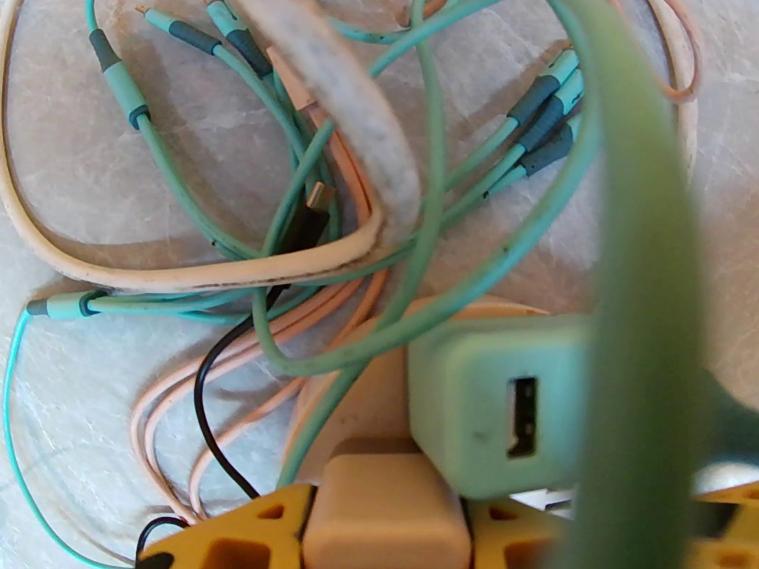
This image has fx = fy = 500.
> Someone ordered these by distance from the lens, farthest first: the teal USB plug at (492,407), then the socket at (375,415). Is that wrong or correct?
wrong
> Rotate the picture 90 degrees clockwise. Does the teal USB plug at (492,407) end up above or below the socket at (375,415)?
below
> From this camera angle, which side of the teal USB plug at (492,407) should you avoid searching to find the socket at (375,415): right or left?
right
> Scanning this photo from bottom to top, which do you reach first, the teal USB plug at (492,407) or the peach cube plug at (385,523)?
the peach cube plug
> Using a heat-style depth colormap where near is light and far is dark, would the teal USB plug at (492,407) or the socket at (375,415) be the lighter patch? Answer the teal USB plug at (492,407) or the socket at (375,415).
the teal USB plug
